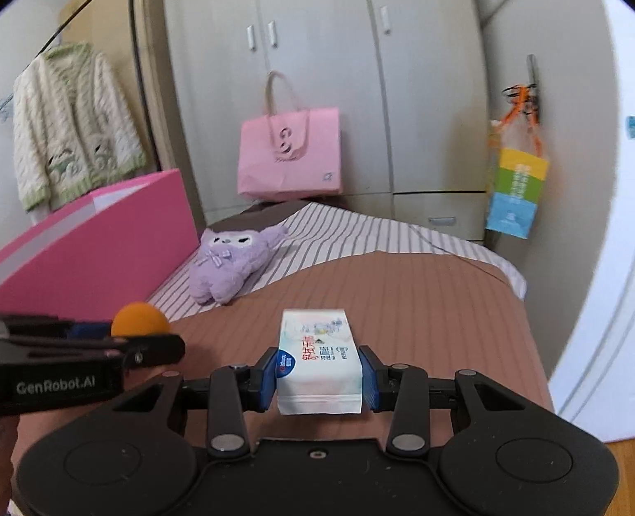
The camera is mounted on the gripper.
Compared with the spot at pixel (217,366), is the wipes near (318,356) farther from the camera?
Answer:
no
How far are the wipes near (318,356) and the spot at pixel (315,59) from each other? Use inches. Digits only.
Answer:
38.2
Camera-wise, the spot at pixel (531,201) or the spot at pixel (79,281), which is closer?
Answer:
spot at pixel (79,281)
